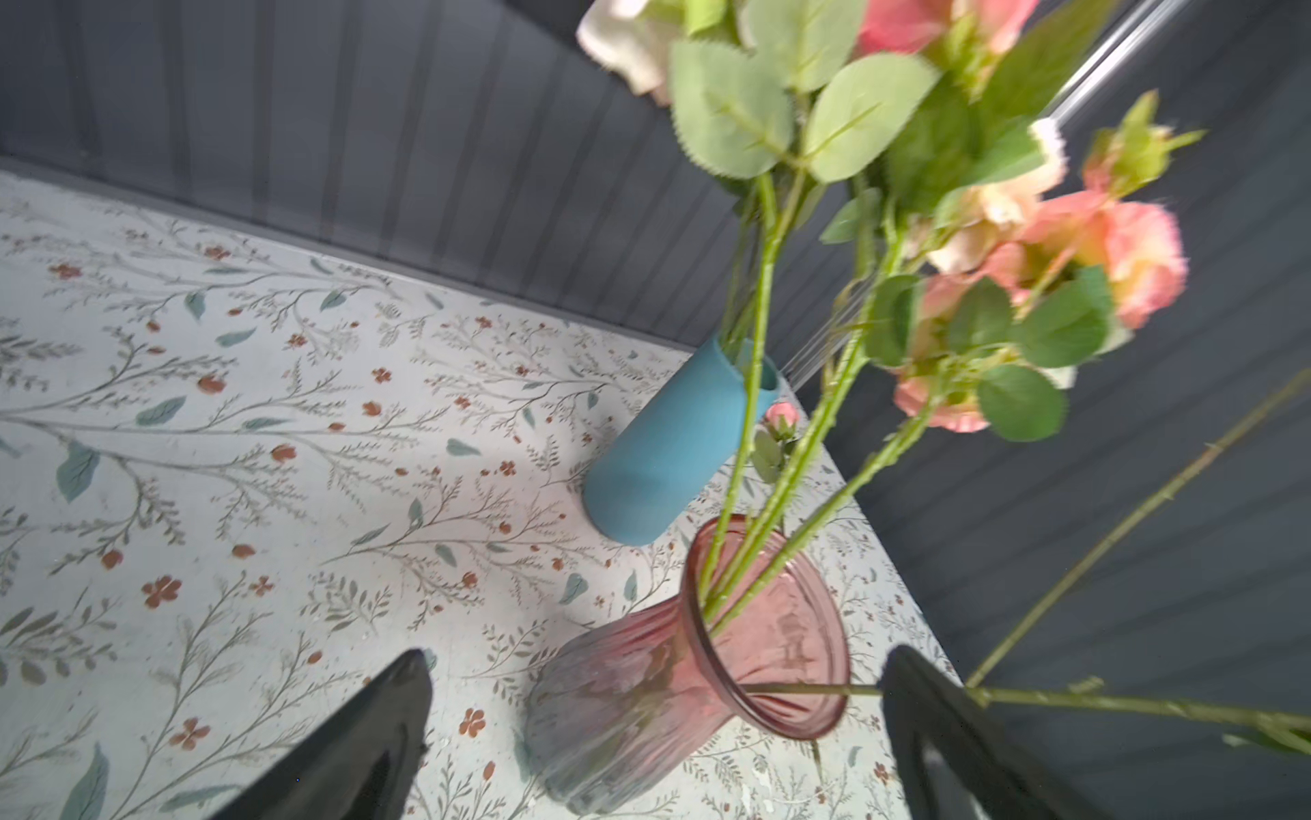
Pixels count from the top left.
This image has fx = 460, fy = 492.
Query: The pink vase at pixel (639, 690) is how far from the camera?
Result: 25.3 cm, roughly.
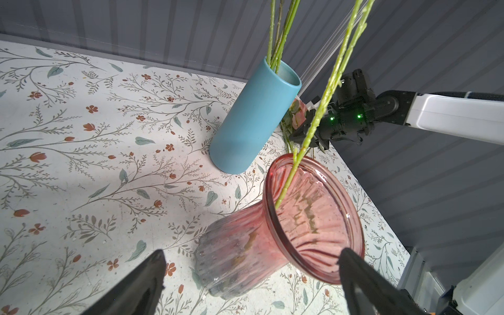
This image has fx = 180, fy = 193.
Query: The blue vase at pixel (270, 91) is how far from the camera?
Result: 25.2 cm, roughly.
